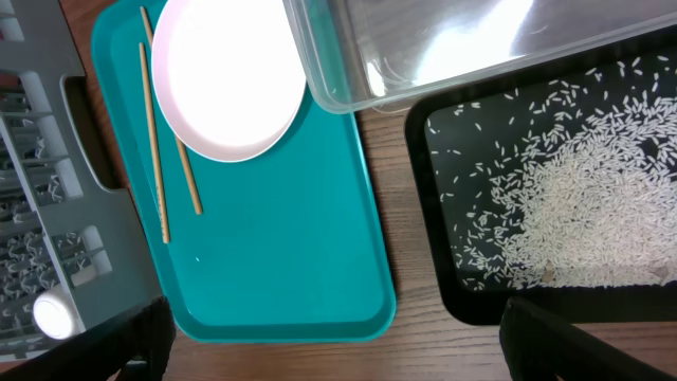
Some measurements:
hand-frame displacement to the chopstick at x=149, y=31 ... Left 21.1 cm, up 7.4 cm and forward 34.8 cm
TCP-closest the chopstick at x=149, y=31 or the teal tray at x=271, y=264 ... The teal tray
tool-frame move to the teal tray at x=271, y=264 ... Left 7.4 cm, down 16.5 cm and forward 24.3 cm
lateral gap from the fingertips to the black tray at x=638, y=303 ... Right 22.6 cm
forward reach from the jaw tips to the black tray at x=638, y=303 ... 12.6 cm
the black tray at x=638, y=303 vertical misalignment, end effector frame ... Down 11.2 cm
